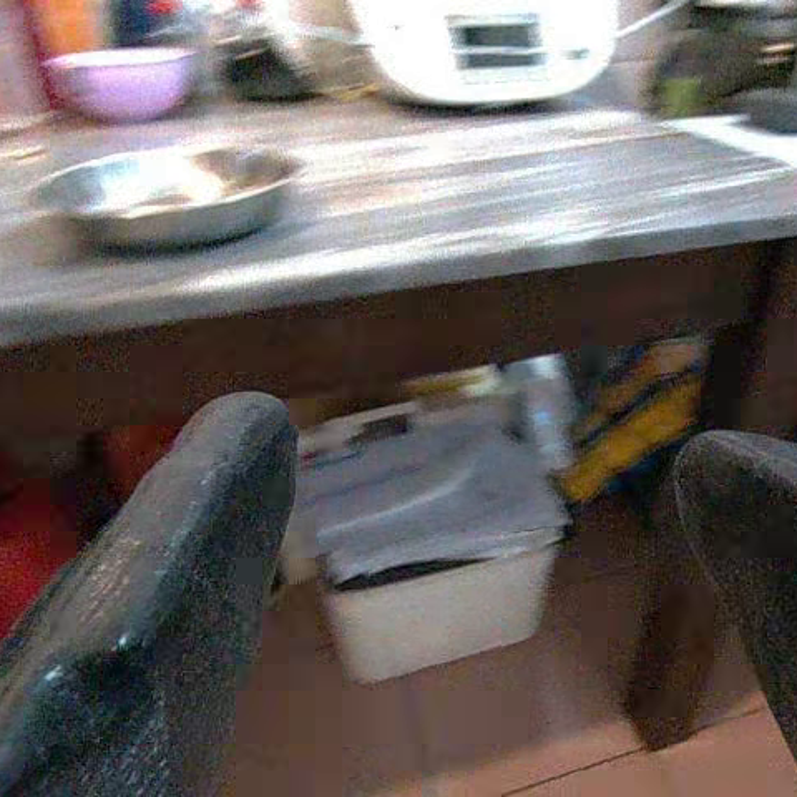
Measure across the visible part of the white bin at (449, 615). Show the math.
Real size ≈ 29.7 cm
Edges: (336, 635), (544, 599)
Size in pixels = √((544 − 336)² + (635 − 599)²) = 211 px
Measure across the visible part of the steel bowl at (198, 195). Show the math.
Real size ≈ 14.6 cm
Edges: (48, 205), (284, 190)
Size in pixels = √((284 − 48)² + (205 − 190)²) = 236 px
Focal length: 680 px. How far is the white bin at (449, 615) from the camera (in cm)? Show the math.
Depth = focal length × real size ÷ size in pixels = 680 × 29.7 ÷ 211 = 95.7 cm
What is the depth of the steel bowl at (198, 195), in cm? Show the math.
Depth = focal length × real size ÷ size in pixels = 680 × 14.6 ÷ 236 = 42.1 cm
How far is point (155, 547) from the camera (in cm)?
6.4
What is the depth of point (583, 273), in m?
0.435
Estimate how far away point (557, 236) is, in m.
0.408
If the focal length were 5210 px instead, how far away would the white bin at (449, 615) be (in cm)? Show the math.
Depth = focal length × real size ÷ size in pixels = 5210 × 29.7 ÷ 211 = 733.4 cm
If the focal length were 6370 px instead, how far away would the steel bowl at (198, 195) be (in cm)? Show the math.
Depth = focal length × real size ÷ size in pixels = 6370 × 14.6 ÷ 236 = 394.1 cm
